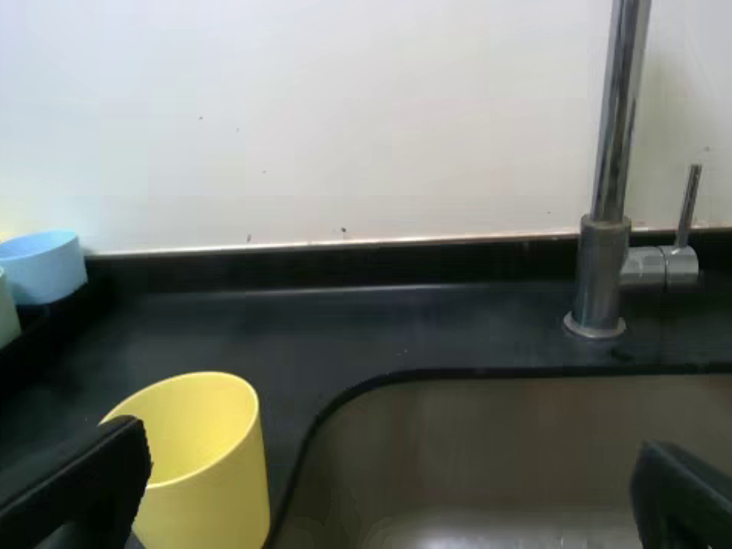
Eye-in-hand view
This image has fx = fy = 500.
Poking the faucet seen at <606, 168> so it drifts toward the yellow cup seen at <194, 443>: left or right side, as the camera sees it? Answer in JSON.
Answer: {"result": "right"}
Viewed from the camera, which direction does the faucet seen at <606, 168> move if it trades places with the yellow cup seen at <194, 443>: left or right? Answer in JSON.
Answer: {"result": "left"}
